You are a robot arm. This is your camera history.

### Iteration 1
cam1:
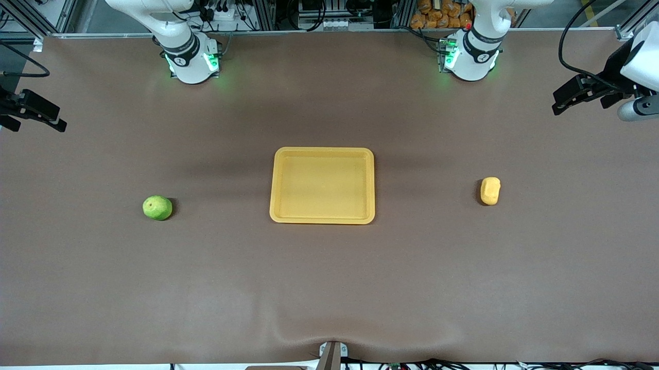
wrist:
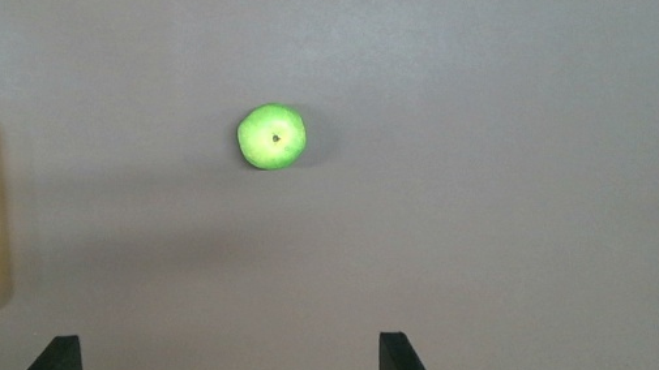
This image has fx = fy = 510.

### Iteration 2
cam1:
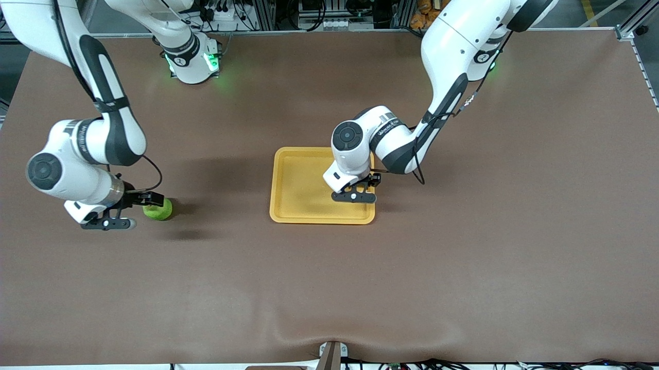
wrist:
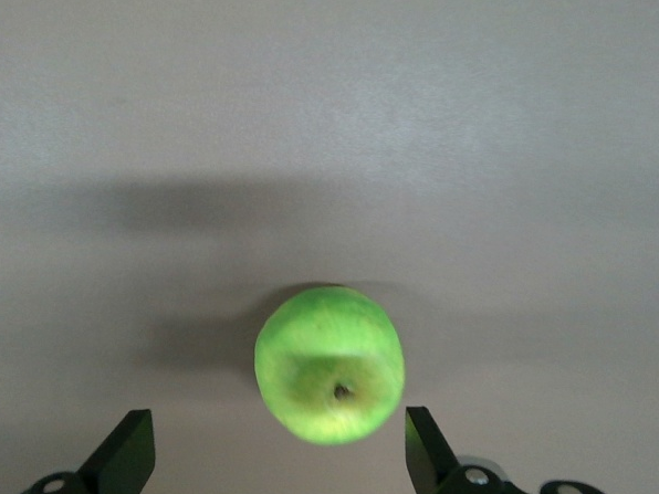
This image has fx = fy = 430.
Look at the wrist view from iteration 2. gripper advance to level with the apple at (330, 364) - 3.5 cm
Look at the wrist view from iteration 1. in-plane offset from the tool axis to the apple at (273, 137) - right by 2.5 cm; up by 3.8 cm
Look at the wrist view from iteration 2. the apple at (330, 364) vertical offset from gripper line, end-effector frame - up by 0.8 cm
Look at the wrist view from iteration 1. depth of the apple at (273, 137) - 55.8 cm
